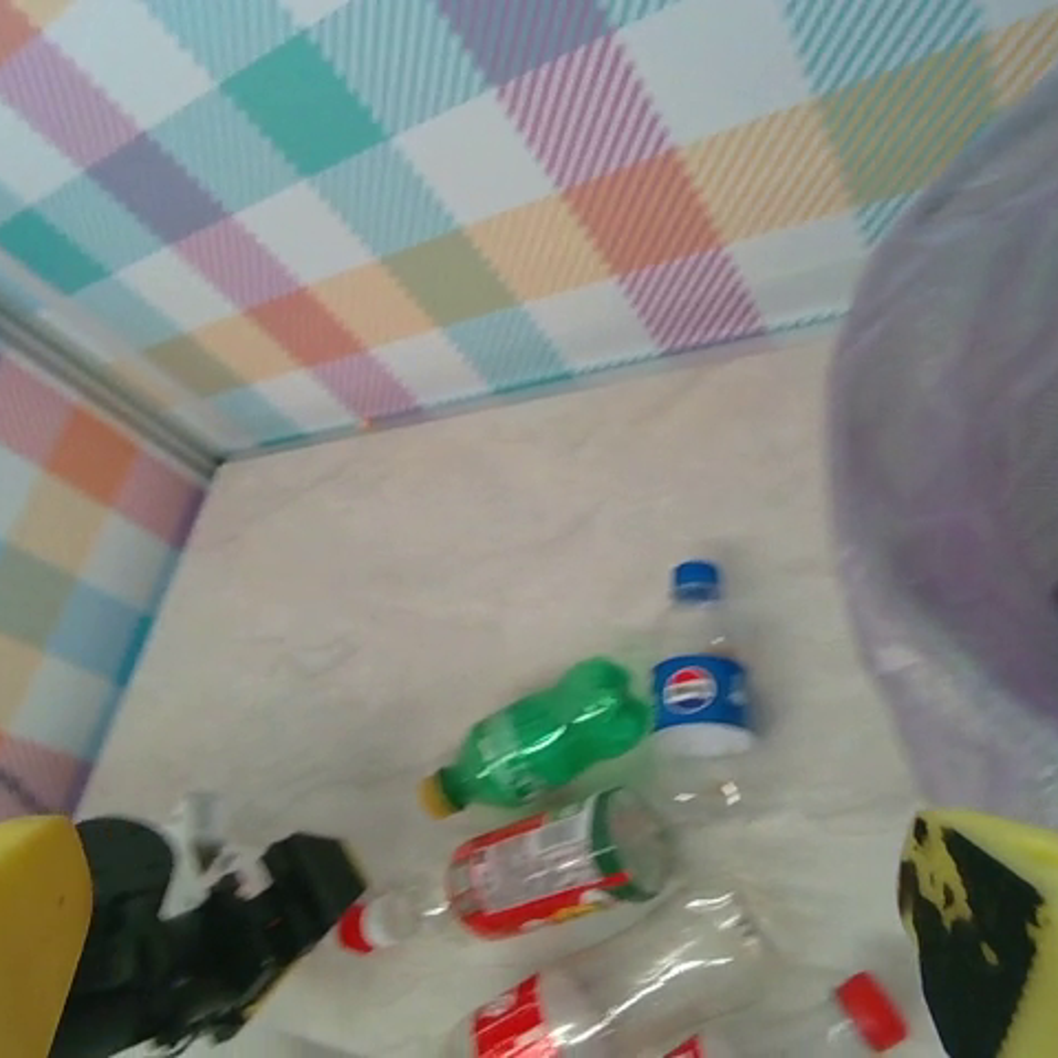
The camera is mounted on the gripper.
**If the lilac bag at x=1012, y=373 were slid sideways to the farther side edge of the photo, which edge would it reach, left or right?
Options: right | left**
left

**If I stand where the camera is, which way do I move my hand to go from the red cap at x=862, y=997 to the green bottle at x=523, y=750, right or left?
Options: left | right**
left

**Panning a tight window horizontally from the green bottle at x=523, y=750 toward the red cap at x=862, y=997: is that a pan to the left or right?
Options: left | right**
right

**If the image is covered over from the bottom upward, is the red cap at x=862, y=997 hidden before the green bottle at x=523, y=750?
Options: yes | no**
yes

